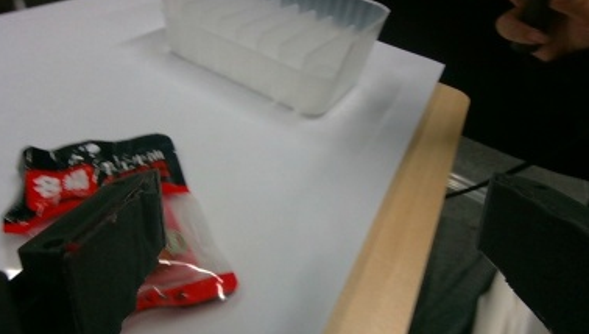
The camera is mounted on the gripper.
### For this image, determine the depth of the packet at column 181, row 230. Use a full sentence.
The z-distance from the camera to the packet at column 181, row 230 is 22.9 cm.

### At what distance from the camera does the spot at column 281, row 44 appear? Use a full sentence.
The depth of the spot at column 281, row 44 is 33.6 cm.

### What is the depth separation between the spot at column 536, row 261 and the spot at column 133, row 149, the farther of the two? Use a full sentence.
Along the viewing axis, the spot at column 133, row 149 lies beyond the spot at column 536, row 261 by 19.1 cm.

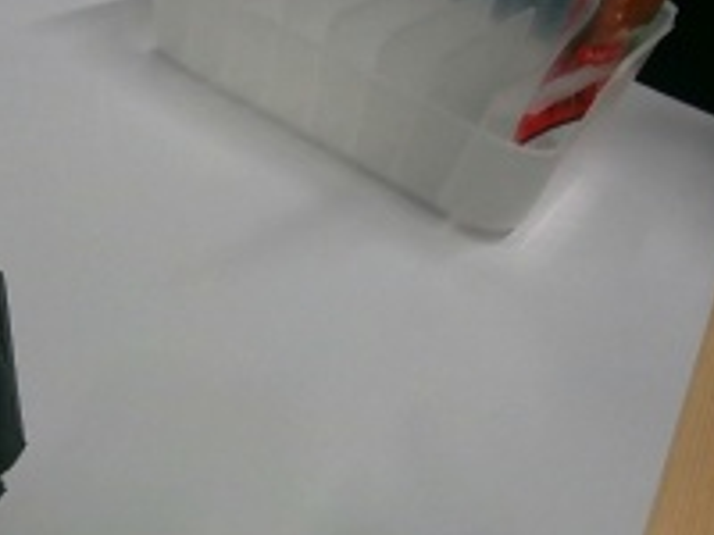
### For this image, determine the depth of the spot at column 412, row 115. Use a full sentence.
The z-distance from the camera to the spot at column 412, row 115 is 33.4 cm.

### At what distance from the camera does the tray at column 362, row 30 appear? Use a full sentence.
The depth of the tray at column 362, row 30 is 34.8 cm.

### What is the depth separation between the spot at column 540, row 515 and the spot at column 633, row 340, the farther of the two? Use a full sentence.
Along the viewing axis, the spot at column 633, row 340 lies beyond the spot at column 540, row 515 by 8.2 cm.

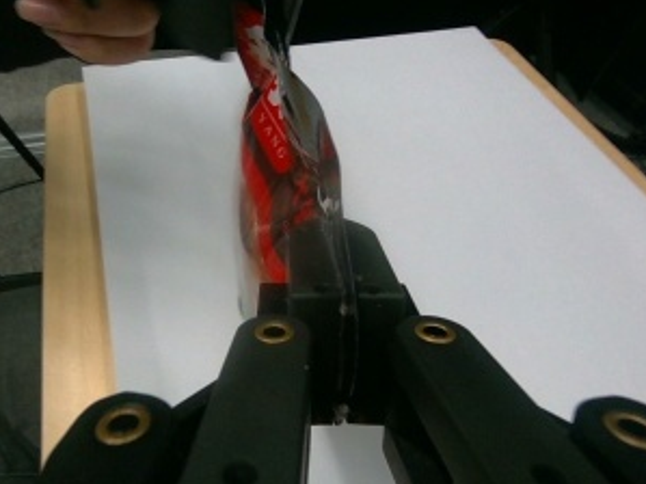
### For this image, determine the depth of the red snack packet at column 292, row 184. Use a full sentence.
The z-distance from the camera to the red snack packet at column 292, row 184 is 12.1 cm.

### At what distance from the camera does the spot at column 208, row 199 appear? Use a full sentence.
The depth of the spot at column 208, row 199 is 40.4 cm.

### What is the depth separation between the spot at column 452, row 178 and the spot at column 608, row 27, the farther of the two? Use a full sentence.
Along the viewing axis, the spot at column 608, row 27 lies beyond the spot at column 452, row 178 by 94.9 cm.

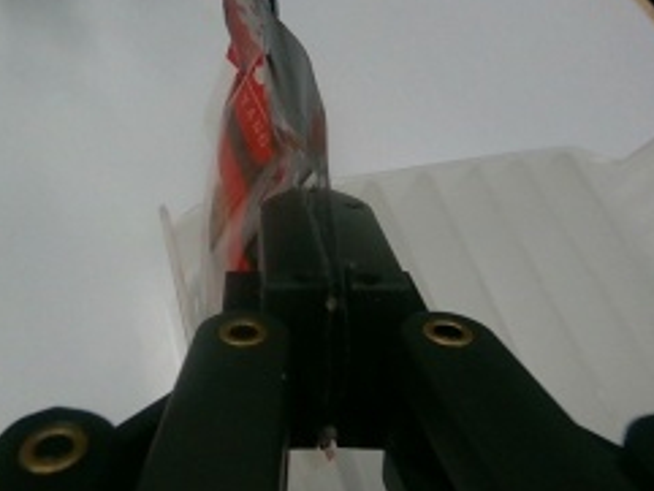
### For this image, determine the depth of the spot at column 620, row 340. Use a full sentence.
The z-distance from the camera to the spot at column 620, row 340 is 24.9 cm.

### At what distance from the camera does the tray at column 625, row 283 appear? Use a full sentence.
The depth of the tray at column 625, row 283 is 26.3 cm.

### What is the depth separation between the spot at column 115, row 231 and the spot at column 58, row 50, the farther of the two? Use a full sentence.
Along the viewing axis, the spot at column 58, row 50 lies beyond the spot at column 115, row 231 by 4.8 cm.

